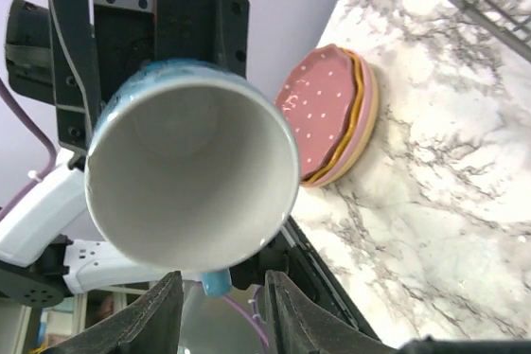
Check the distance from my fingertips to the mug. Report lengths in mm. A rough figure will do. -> 71 millimeters.
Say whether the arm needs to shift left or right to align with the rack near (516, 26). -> Right.
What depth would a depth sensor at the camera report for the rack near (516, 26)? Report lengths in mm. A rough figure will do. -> 346 millimeters.
